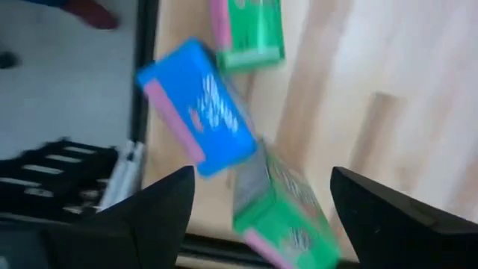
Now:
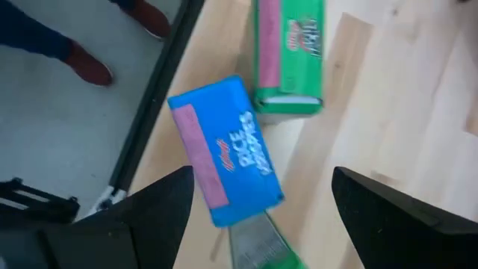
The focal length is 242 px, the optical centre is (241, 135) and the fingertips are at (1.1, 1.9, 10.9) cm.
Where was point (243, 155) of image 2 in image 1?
[211, 116]
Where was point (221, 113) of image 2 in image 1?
[185, 80]
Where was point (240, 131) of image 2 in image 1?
[205, 94]
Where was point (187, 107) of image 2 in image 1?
[153, 83]
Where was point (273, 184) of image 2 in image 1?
[244, 137]
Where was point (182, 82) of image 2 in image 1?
[167, 35]
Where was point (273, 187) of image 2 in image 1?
[244, 139]
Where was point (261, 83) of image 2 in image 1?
[218, 43]
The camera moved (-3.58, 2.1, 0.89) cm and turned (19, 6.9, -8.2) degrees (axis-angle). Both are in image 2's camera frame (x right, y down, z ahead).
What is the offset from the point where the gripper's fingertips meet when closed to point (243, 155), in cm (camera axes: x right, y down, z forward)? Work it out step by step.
In image 1: (211, 116)
Lens distortion: small
Corrected for the turn = (211, 116) rotated by (-19, -6.9, 8.2) degrees = (177, 191)
Disparity in x = 177 - 243 = -66 px
Pixels from centre = 177 - 241 = -64 px
Depth = (focal length × move right - pixels from centre × move ahead) / disparity = (242 × (-3.58) - (-64) × 0.89) / (-66) = (-866.36 - (-56.96)) / (-66) = -809.4 / (-66) = 12.3 cm
Right of the camera = (x - centre x) × depth / focal length = (243 - 241) × 12.3 / 242 = 0.1 cm
Down from the camera = (y - centre y) × depth / focal length = (155 - 135) × 12.3 / 242 = 1.0 cm
From the fingertips = (right, down, depth) - fingertips = (0.1, 1.0, 12.3) - (1.1, 1.9, 10.9) = (-1.0, -0.9, 1.4) cm
Between the fingers? no
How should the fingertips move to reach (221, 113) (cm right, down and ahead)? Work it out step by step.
In image 1: (185, 80)
Lens distortion: small
Corrected for the turn = (185, 80) rotated by (-19, -6.9, 8.2) degrees = (158, 151)
Disparity in x = 158 - 221 = -63 px
Pixels from centre = 158 - 241 = -83 px
Depth = (focal length × move right - pixels from centre × move ahead) / disparity = (242 × (-3.58) - (-83) × 0.89) / (-63) = (-866.36 - (-73.87)) / (-63) = -792.49 / (-63) = 12.6 cm
Right of the camera = (x - centre x) × depth / focal length = (221 - 241) × 12.6 / 242 = -1.0 cm
Down from the camera = (y - centre y) × depth / focal length = (113 - 135) × 12.6 / 242 = -1.1 cm
From the fingertips = (right, down, depth) - fingertips = (-1.0, -1.1, 12.6) - (1.1, 1.9, 10.9) = (-2.1, -3.0, 1.7) cm
Between the fingers? no
